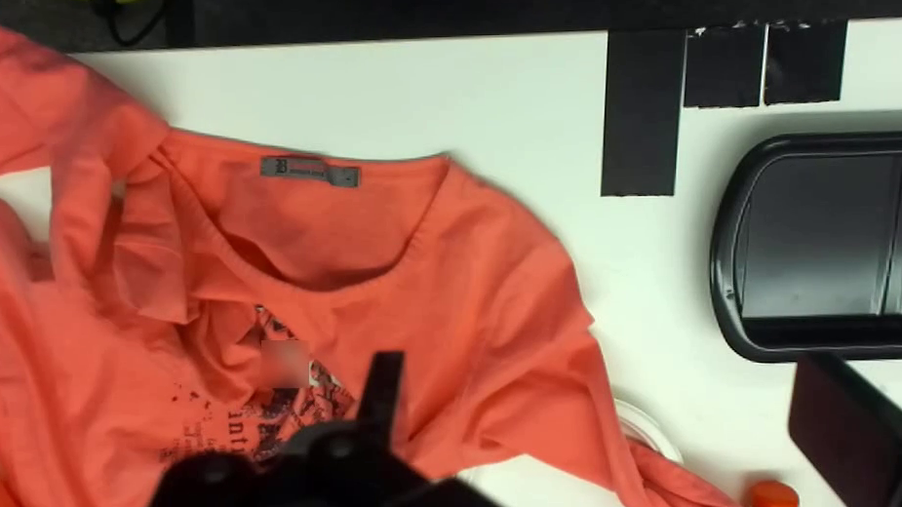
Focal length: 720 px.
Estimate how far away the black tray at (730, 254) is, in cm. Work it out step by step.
Actual size ≈ 15.3 cm
Opposite edges: (892, 131), (898, 358)
Size in the image = √((898 - 892)² + (358 - 131)²) = 227 px
Depth = focal length · actual size / size in the image = 720 · 15.3 / 227 = 48.5 cm
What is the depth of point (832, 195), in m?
0.473
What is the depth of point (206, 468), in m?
0.107
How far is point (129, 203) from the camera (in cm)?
46.3
